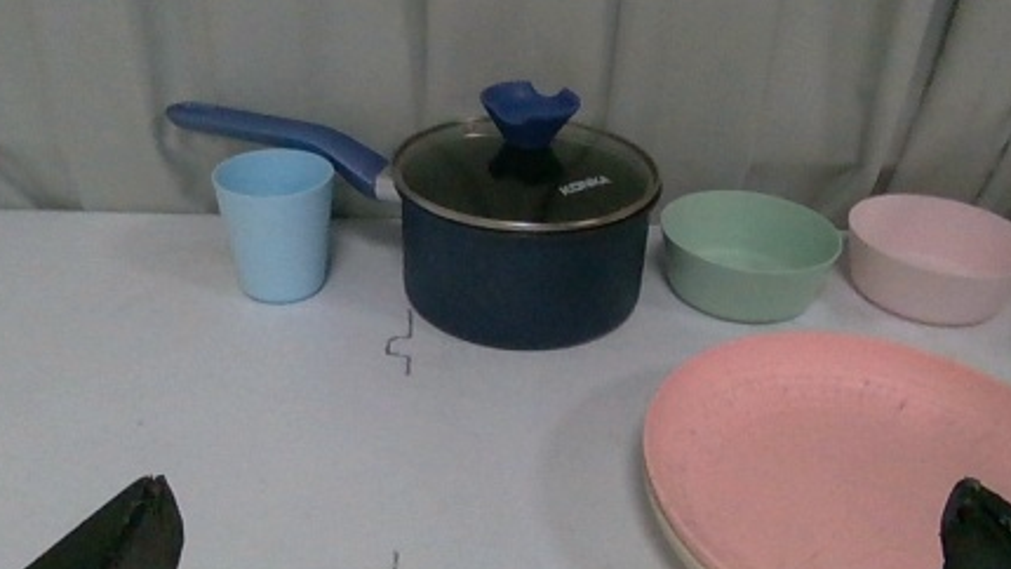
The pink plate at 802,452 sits 49 centimeters from the camera.
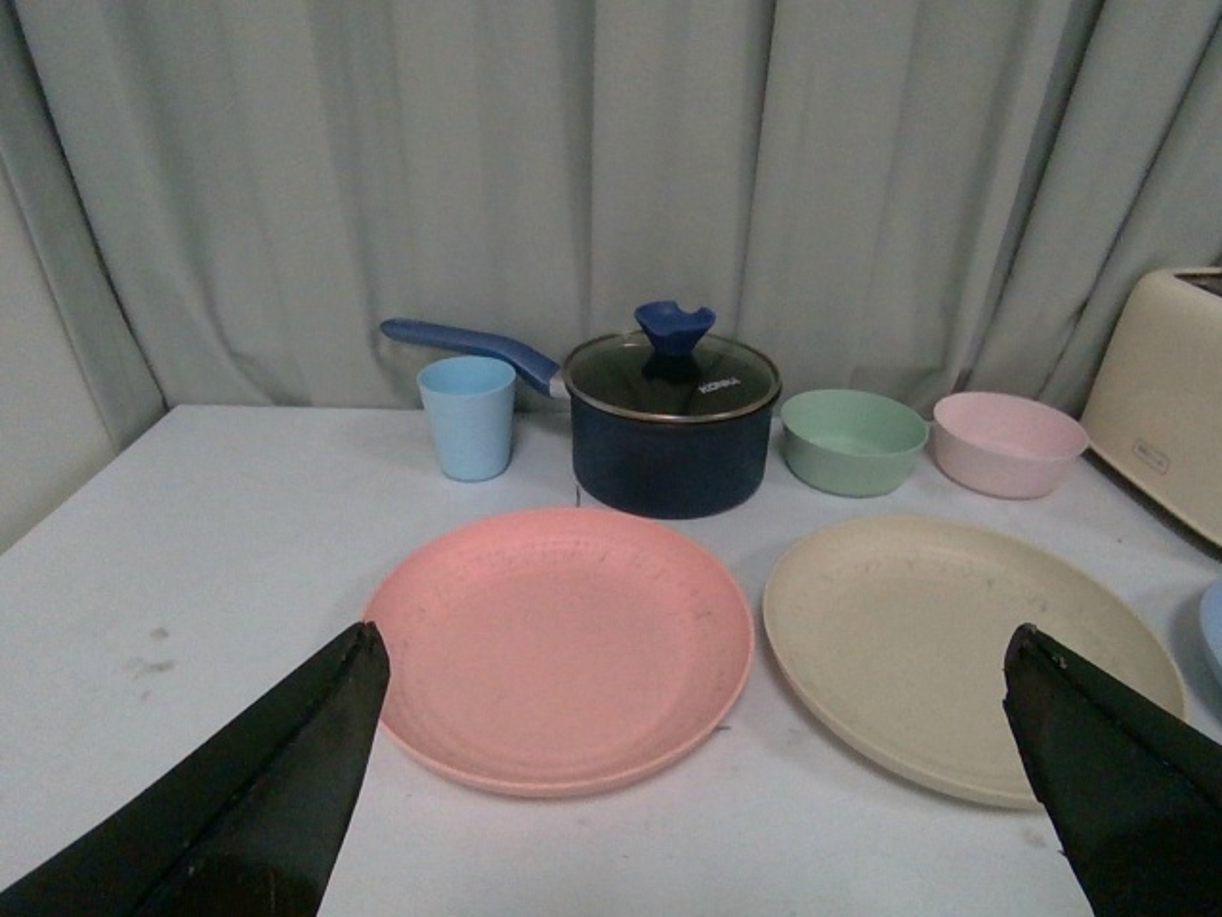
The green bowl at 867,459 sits 59 centimeters from the camera.
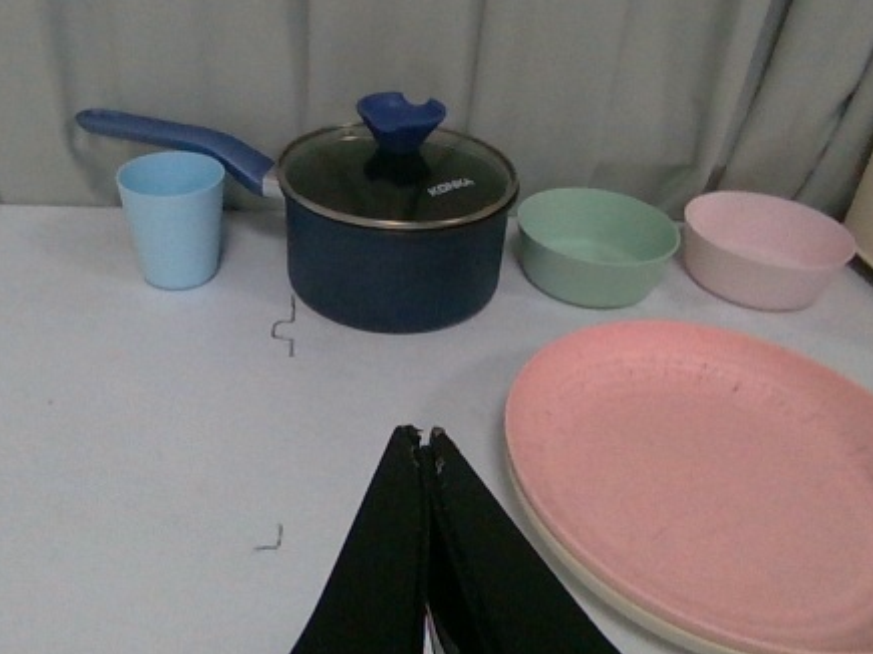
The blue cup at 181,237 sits 57 centimeters from the camera.
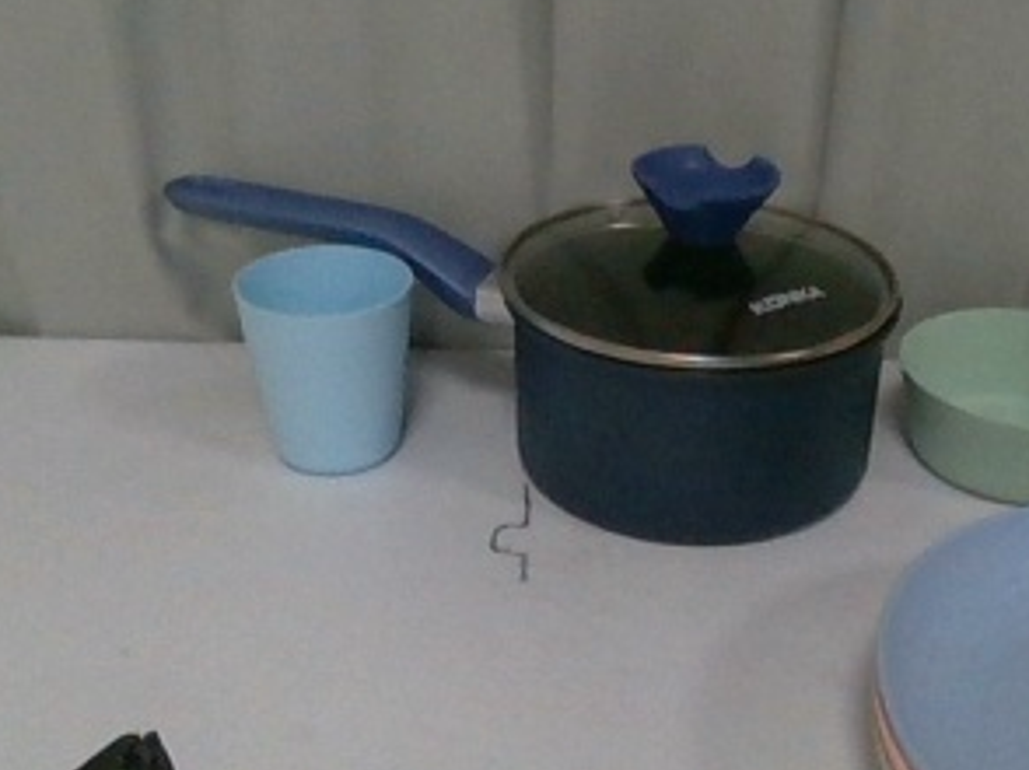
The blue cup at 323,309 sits 63 centimeters from the camera.
